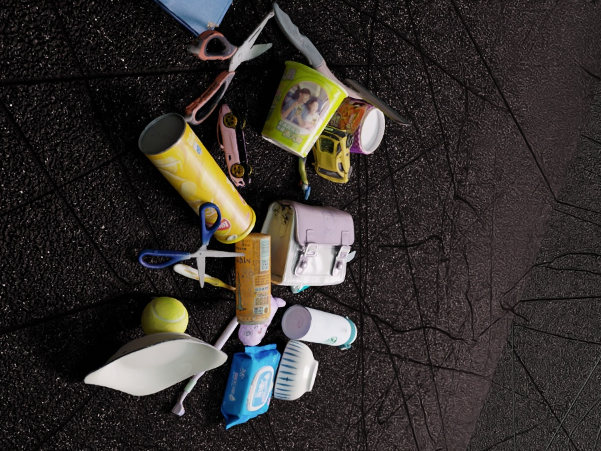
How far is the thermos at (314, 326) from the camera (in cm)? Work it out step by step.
Opposite edges: (282, 317), (356, 336)
True size parallel to the image plane ≈ 15.9 cm
Apparent size = √((356 − 282)² + (336 − 317)²) = 76 px
Focal length ≈ 610 px
Depth = focal length × true size ÷ apparent size = 610 × 15.9 ÷ 76 = 127.6 cm
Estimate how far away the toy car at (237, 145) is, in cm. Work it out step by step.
Opposite edges: (227, 104), (239, 187)
True size parallel to the image plane ≈ 12.2 cm
Apparent size = √((239 − 227)² + (187 − 104)²) = 84 px
Depth = focal length × true size ÷ apparent size = 610 × 12.2 ÷ 84 = 88.6 cm
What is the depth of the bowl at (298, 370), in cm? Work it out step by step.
Opposite edges: (303, 342), (287, 400)
True size parallel to the image plane ≈ 11.6 cm
Apparent size = √((303 − 287)² + (400 − 342)²) = 60 px
Depth = focal length × true size ÷ apparent size = 610 × 11.6 ÷ 60 = 117.9 cm
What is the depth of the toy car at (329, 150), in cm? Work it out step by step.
Opposite edges: (332, 126), (332, 182)
True size parallel to the image plane ≈ 9.7 cm
Apparent size = 182 − 126 = 56 px
Depth = focal length × true size ÷ apparent size = 610 × 9.7 ÷ 56 = 105.7 cm
